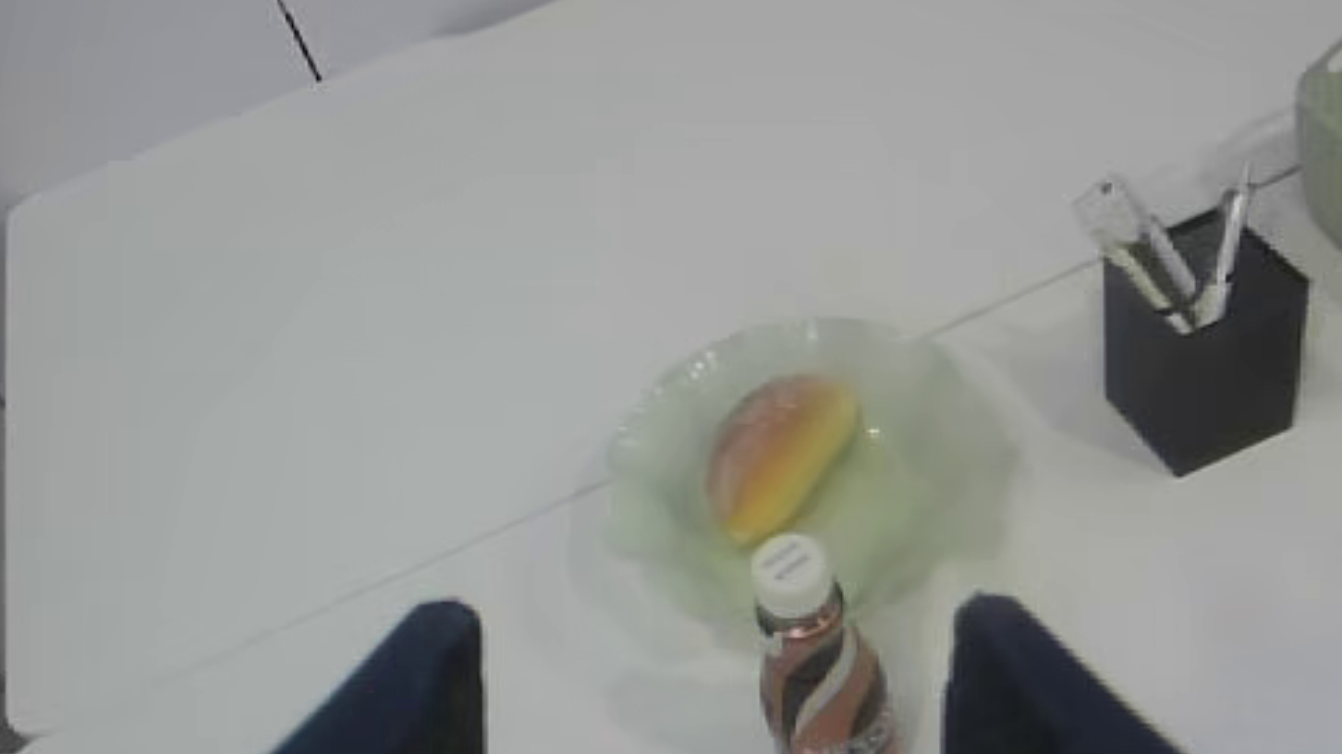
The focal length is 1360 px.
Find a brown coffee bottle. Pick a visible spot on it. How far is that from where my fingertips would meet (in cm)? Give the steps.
Where the fingertips would meet: at (713, 696), depth ~ 12.0 cm
Brown coffee bottle: at (824, 688), depth ~ 56.9 cm
Ahead = object depth - fingertip depth = 56.9 - 12.0 = 44.9 cm
Right of the fingertips ~ 5.5 cm
Down from the fingertips ~ 11.5 cm
Total distance = sqrt(ahead**2 + right**2 + down**2) = sqrt(44.9**2 + 5.5**2 + 11.5**2) = 46.7 cm
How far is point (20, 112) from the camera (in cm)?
115.6
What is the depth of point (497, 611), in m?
0.77
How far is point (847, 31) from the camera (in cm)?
109.1
